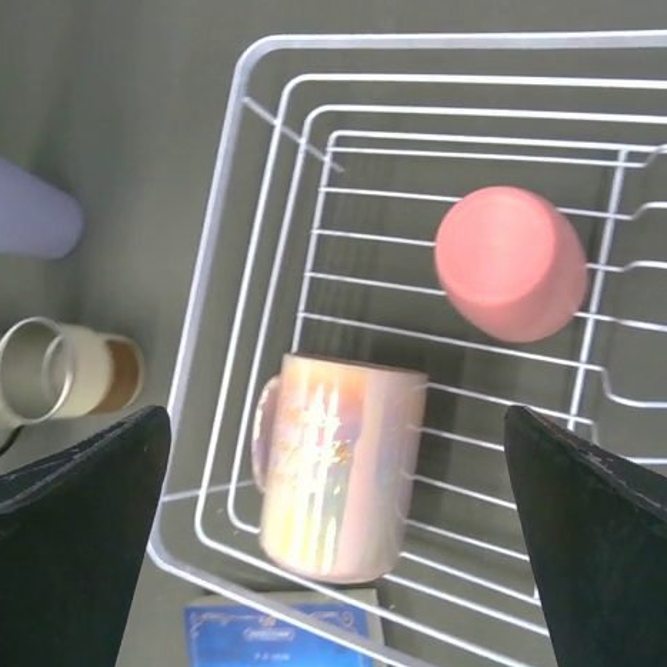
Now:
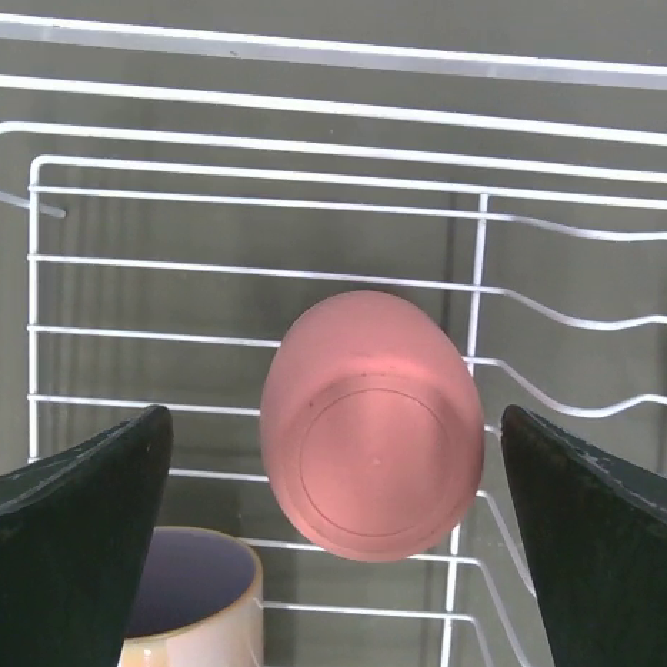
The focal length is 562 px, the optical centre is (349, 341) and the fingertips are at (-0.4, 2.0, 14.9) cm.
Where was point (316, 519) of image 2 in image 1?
[455, 273]
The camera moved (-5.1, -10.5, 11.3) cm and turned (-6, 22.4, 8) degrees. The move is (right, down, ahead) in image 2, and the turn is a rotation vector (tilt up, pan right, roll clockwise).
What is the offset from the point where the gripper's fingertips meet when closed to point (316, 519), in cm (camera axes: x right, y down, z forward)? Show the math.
Same point in image 1: (455, 273)
Lens distortion: small
Without the rotation = (455, 273) rotated by (6, -22.4, -8) degrees = (218, 212)
Disparity in y = 212 - 519 = -307 px
Pixels from centre = 212 - 341 = -129 px
Depth = (focal length * move down - pixels from centre * move ahead) / disparity = (562 * (-10.5) - (-129) * 11.3) / (-307) = (-5901 - (-1457.7)) / (-307) = -4443.3 / (-307) = 14.5 cm
Right of the camera = (x - centre x) * depth / focal length = (316 - 349) * 14.5 / 562 = -0.9 cm
Down from the camera = (y - centre y) * depth / focal length = (519 - 341) * 14.5 / 562 = 4.6 cm
From the fingertips = (right, down, depth) - fingertips = (-0.9, 4.6, 14.5) - (-0.4, 2.0, 14.9) = (-0.5, 2.6, -0.4) cm
Would the fingertips close on that exact spot? maybe
